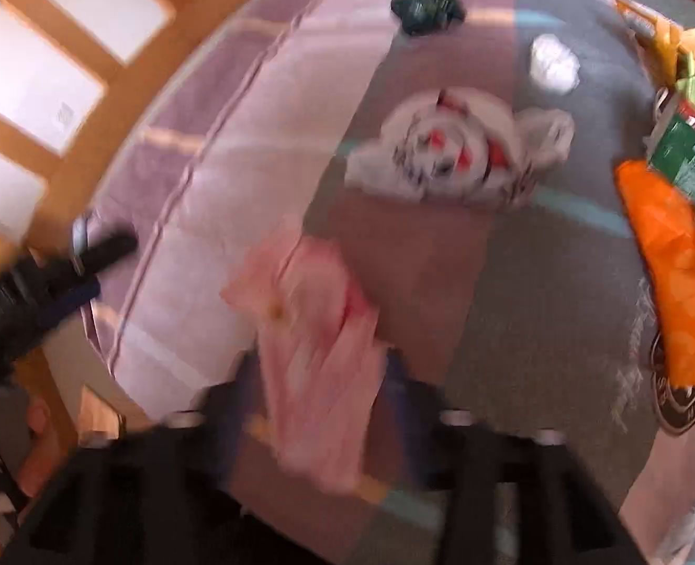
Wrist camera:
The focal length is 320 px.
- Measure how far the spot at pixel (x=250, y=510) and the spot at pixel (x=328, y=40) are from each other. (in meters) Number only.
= 0.433
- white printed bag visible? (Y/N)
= Y
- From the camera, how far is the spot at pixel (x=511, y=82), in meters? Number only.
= 0.196
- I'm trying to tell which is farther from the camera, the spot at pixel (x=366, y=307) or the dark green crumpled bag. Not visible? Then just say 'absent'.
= dark green crumpled bag
